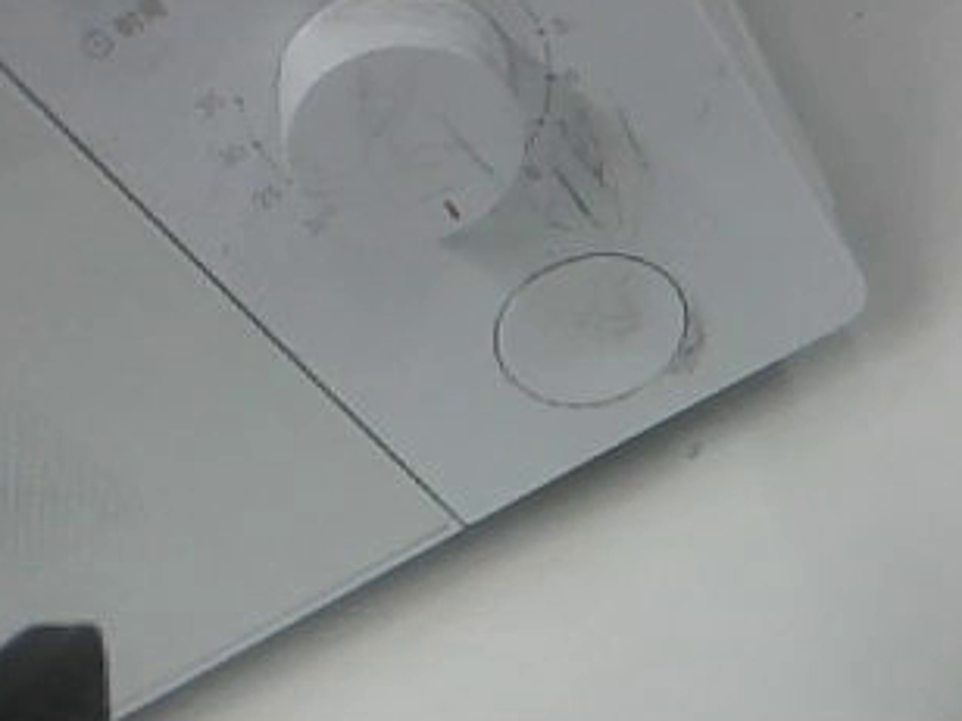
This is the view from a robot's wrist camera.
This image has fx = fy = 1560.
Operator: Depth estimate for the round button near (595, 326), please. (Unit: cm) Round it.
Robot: Around 28 centimetres.
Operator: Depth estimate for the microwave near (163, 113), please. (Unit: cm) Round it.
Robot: Around 24 centimetres.
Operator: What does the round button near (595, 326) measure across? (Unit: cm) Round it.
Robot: That'd be about 3 centimetres.
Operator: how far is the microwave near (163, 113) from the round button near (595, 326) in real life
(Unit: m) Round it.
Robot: Somewhere around 0.09 metres.
